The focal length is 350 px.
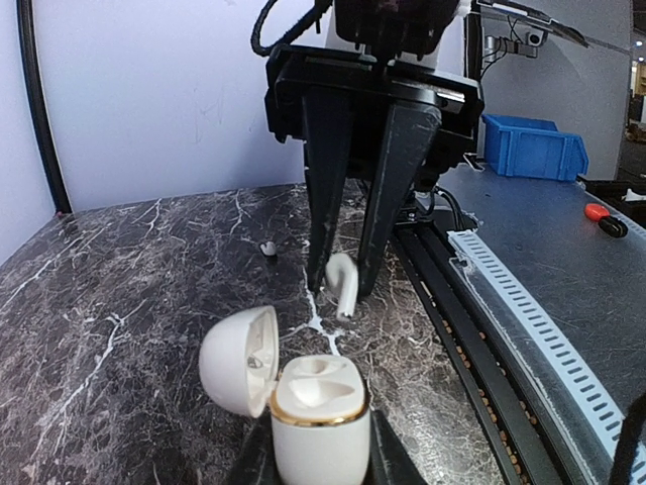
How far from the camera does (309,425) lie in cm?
6.1

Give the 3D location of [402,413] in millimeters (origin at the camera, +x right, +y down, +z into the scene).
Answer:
(66, 127, 233)

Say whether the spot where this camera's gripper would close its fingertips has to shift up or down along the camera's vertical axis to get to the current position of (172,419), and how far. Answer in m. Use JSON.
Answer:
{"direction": "down", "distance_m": 0.085}

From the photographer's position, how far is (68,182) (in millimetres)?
716

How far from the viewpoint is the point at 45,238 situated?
0.557 meters

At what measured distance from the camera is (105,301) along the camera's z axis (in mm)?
373

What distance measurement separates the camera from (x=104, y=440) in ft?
0.691

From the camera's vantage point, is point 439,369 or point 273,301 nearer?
point 439,369

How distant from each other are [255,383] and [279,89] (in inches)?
4.54

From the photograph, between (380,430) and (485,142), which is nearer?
(380,430)

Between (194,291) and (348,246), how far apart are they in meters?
0.206

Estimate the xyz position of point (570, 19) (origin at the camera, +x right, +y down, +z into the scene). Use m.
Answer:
(0.799, -0.699, 0.712)

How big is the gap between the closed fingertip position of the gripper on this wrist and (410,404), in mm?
178

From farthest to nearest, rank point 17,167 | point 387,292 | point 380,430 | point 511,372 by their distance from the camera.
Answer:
point 17,167 → point 387,292 → point 511,372 → point 380,430

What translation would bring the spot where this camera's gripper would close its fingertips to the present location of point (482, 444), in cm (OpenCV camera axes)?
(4.7, 0.5, -1.0)

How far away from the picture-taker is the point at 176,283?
0.403 metres

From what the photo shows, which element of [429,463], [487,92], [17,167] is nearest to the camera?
[429,463]

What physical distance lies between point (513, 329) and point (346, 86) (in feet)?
0.916

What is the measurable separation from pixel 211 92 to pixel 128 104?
0.196m

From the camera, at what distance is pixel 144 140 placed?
2.271 ft

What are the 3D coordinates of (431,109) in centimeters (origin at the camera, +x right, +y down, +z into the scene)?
(4.7, -5.4, 12.6)

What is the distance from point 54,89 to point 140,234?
0.486 meters

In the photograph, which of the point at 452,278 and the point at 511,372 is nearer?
the point at 511,372

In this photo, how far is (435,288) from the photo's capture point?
364 millimetres

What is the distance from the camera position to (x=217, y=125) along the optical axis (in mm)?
693

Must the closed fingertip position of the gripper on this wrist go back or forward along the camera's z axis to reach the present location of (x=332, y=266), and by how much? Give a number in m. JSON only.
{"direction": "forward", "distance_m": 0.036}

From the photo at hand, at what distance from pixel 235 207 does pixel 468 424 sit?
505mm
